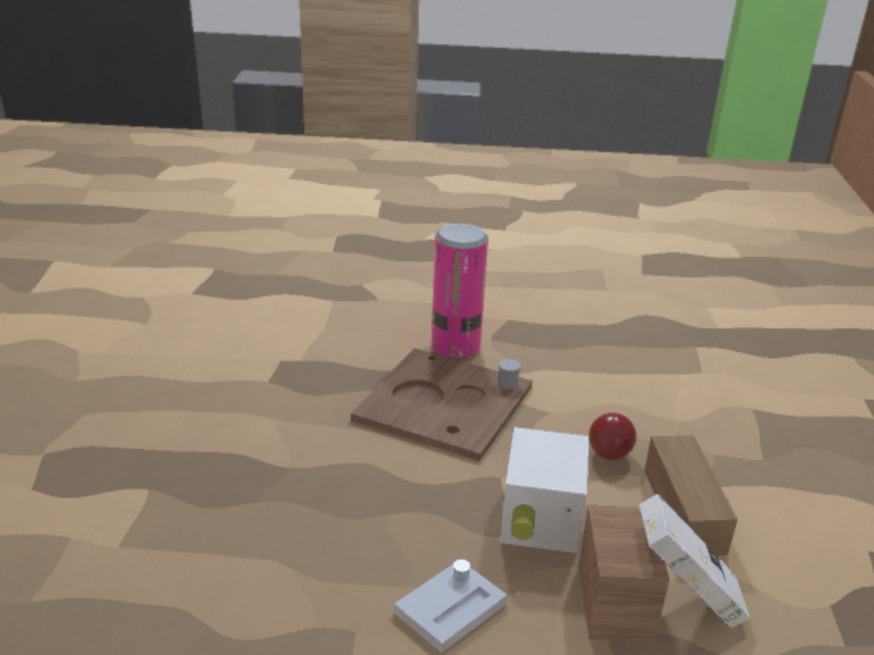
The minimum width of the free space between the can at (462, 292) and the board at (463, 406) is 0.2 inches.
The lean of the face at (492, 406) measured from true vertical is 90 deg.
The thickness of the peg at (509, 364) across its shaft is 0.8 inches.
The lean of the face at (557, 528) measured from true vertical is 0 deg.
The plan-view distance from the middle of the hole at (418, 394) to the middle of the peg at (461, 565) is 9.7 inches.
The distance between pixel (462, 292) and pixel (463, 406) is 4.7 inches.
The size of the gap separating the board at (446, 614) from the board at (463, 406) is 5.3 inches.
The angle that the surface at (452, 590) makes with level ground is 0 deg.
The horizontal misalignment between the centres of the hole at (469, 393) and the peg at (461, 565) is 9.7 inches.
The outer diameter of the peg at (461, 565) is 0.5 inches.
